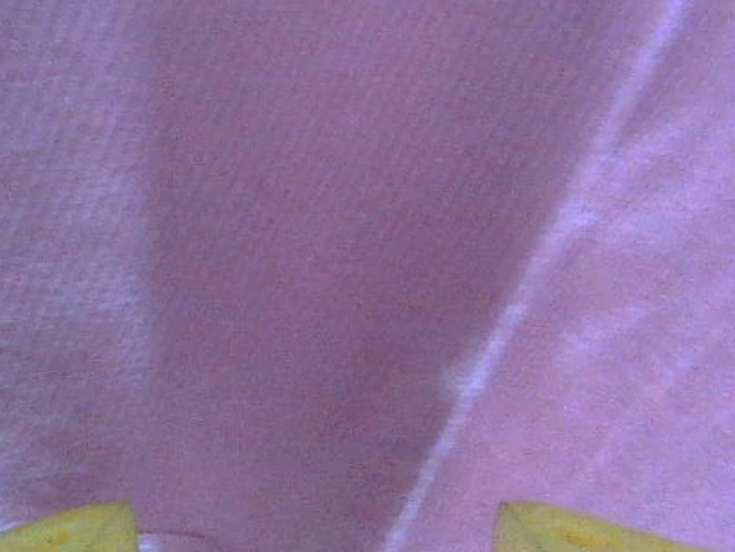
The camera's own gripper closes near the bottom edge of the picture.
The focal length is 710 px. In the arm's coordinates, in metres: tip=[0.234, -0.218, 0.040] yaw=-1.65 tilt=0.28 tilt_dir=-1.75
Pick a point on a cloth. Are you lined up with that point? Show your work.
Cloth: at (309, 198)
Where the gripper would land: (274, 428)
Gap right in the image ≈ 0.006 m
Gap up in the image ≈ 0.039 m
Image right, in the arm's axes = (cos(yaw), sin(yaw)) = (cos(-1.65), sin(-1.65)) = (-0.079, -0.997)
Image up, in the arm's axes = (-sin(yaw), cos(yaw)) = (0.997, -0.079)
Move = gap right × image right + gap up × image up = 0.006 × (-0.079, -0.997) + 0.039 × (0.997, -0.079) = (0.038, -0.009) m
Goal = tip + move = (0.234, -0.218) + (0.038, -0.009) = (0.272, -0.227) m
Length of the move = √(0.038² + (-0.009)²) = 0.039 m
Lined up (within 0.02 m)? 0.039 ≥ 0.02, so no
